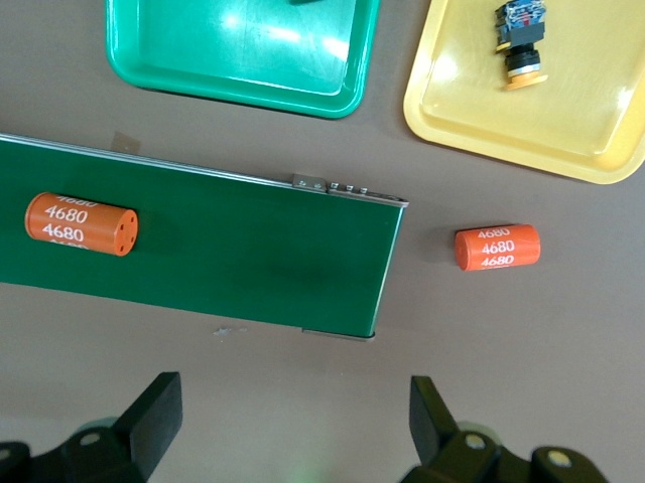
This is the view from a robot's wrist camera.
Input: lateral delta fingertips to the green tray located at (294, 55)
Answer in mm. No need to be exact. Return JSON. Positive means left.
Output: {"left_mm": 18}
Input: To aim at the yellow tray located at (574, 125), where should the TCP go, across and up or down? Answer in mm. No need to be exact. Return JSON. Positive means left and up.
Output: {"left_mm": -285, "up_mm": 157}
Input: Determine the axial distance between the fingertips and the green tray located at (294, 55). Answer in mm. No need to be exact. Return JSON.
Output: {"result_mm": 260}
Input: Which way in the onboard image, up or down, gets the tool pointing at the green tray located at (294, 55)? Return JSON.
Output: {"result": "up"}
